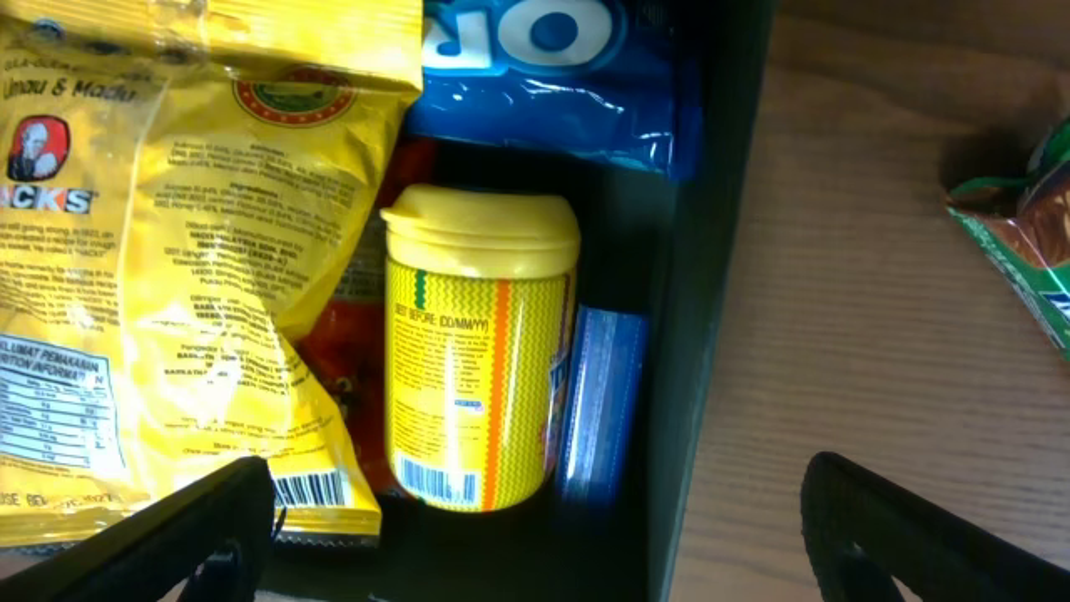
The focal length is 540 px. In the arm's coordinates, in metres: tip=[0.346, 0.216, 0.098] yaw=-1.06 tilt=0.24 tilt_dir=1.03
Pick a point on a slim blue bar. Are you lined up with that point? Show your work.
Slim blue bar: at (602, 402)
Spot straight below the gripper: (555, 377)
Gap right in the picture ≈ 0.014 m
Gap up in the picture ≈ -0.010 m
Picture right, in the arm's axes = (cos(yaw), sin(yaw)) = (cos(-1.06), sin(-1.06)) = (0.489, -0.872)
Picture up, in the arm's axes = (-sin(yaw), cos(yaw)) = (0.872, 0.489)
Move = gap right × picture right + gap up × picture up = 0.014 × (0.489, -0.872) + (-0.010) × (0.872, 0.489) = (-0.002, -0.017) m
Target = tip + move = (0.346, 0.216) + (-0.002, -0.017) = (0.344, 0.199) m
Distance to move = √((-0.002)² + (-0.017)²) = 0.017 m
Lined up (within 0.02 m)? 0.017 < 0.02, so yes
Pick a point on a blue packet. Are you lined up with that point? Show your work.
Blue packet: at (552, 67)
Spot straight below the gripper: (555, 377)
Gap right in the picture ≈ -0.002 m
Gap up in the picture ≈ 0.082 m
Picture right, in the arm's axes = (cos(yaw), sin(yaw)) = (cos(-1.06), sin(-1.06)) = (0.489, -0.872)
Picture up, in the arm's axes = (-sin(yaw), cos(yaw)) = (0.872, 0.489)
Move = gap right × picture right + gap up × picture up = -0.002 × (0.489, -0.872) + 0.082 × (0.872, 0.489) = (0.071, 0.042) m
Target = tip + move = (0.346, 0.216) + (0.071, 0.042) = (0.417, 0.258) m
Distance to move = √(0.071² + 0.042²) = 0.082 m
Lined up (within 0.02 m)? 0.082 ≥ 0.02, so no
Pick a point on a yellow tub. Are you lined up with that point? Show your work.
Yellow tub: at (477, 343)
Spot straight below the gripper: (555, 377)
Gap right in the picture ≈ -0.020 m
Gap up in the picture ≈ 0.012 m
Picture right, in the arm's axes = (cos(yaw), sin(yaw)) = (cos(-1.06), sin(-1.06)) = (0.489, -0.872)
Picture up, in the arm's axes = (-sin(yaw), cos(yaw)) = (0.872, 0.489)
Move = gap right × picture right + gap up × picture up = -0.020 × (0.489, -0.872) + 0.012 × (0.872, 0.489) = (0.001, 0.023) m
Target = tip + move = (0.346, 0.216) + (0.001, 0.023) = (0.347, 0.239) m
Distance to move = √(0.001² + 0.023²) = 0.023 m
Lined up (within 0.02 m)? 0.023 ≥ 0.02, so no
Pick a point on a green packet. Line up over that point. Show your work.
Green packet: at (1020, 218)
Spot straight below the gripper: (555, 377)
Gap right in the picture ≈ 0.131 m
Gap up in the picture ≈ 0.044 m
Picture right, in the arm's axes = (cos(yaw), sin(yaw)) = (cos(-1.06), sin(-1.06)) = (0.489, -0.872)
Picture up, in the arm's axes = (-sin(yaw), cos(yaw)) = (0.872, 0.489)
Move = gap right × picture right + gap up × picture up = 0.131 × (0.489, -0.872) + 0.044 × (0.872, 0.489) = (0.102, -0.093) m
Target = tip + move = (0.346, 0.216) + (0.102, -0.093) = (0.448, 0.123) m
Distance to move = √(0.102² + (-0.093)²) = 0.138 m
Already lined up (within 0.02 m)? 0.138 ≥ 0.02, so no
